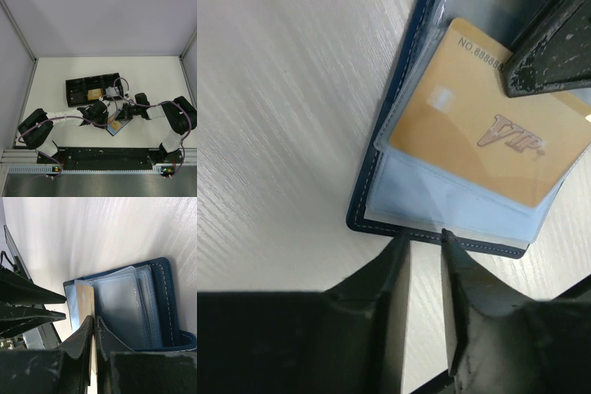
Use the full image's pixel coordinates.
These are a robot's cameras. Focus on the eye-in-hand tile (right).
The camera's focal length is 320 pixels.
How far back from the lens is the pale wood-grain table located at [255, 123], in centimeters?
12.0 centimeters
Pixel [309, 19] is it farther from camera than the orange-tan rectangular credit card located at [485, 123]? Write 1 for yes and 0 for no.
0
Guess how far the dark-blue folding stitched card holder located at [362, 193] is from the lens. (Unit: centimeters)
13.9 centimeters
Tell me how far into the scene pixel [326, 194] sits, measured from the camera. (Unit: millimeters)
138 millimeters
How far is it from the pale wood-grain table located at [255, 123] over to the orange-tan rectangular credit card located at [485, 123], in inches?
3.5 inches
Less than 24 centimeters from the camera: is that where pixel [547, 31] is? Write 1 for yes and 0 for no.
1
